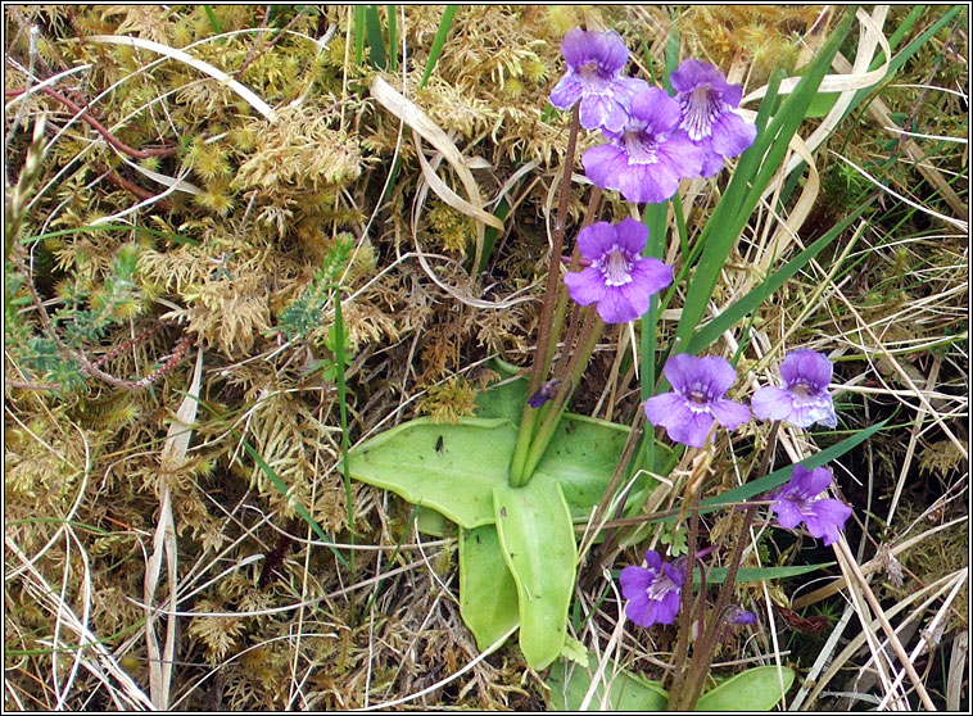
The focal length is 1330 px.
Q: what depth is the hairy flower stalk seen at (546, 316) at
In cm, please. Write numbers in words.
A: thirty-one centimetres
